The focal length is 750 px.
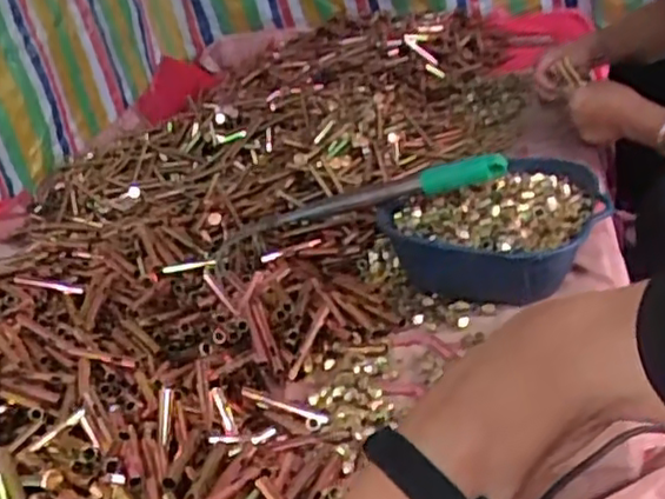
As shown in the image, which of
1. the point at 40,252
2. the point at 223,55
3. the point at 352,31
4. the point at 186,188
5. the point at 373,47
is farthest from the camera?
the point at 223,55

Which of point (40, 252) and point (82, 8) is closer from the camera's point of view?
point (40, 252)

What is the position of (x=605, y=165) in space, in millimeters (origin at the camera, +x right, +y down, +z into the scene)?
(374, -116, 1049)

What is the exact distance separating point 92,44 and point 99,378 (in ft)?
3.254

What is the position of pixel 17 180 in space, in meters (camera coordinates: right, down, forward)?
(-0.572, -0.125, 1.329)

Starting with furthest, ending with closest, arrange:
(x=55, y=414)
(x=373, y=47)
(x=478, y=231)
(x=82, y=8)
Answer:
(x=373, y=47) > (x=82, y=8) > (x=478, y=231) > (x=55, y=414)

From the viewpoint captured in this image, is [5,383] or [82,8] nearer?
[5,383]

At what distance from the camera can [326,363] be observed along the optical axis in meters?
0.752

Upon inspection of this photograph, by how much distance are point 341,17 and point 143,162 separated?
30.27 inches

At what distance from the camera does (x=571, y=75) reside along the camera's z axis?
1.124m

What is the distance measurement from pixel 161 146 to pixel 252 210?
435 mm

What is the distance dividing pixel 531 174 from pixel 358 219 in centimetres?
22.0

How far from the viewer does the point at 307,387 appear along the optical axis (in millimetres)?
738

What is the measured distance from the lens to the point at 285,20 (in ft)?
7.636

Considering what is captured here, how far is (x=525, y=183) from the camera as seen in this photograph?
82.8cm

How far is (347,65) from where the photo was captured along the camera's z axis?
155.8 centimetres

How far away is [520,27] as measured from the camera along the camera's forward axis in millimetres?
1825

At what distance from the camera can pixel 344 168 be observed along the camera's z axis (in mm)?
1032

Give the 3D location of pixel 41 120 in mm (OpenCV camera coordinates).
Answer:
(-553, -245, 1397)

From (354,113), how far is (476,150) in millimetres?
198

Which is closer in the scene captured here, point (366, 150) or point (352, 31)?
point (366, 150)

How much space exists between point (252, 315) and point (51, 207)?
68.2 cm

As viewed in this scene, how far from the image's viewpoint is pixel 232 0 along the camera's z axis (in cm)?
205.2
